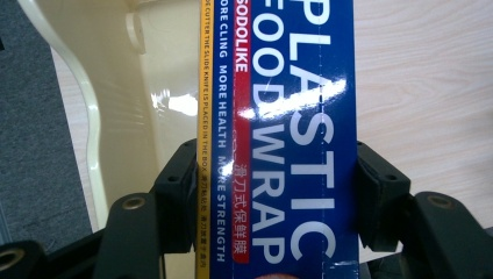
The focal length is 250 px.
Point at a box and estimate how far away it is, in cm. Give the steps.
Location: (276, 152)
Opposite edges: (198, 139), (355, 139)
Size in the image = 355 - 198 = 157 px
Physical size ≈ 5.4 cm
Distance from the camera = focal length · physical size / size in the image = 250 · 5.4 / 157 = 8.6 cm
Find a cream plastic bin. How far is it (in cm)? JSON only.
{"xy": [123, 42], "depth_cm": 29.9}
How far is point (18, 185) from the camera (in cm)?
104.6
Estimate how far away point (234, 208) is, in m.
0.082
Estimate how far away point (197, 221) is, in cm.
8.1
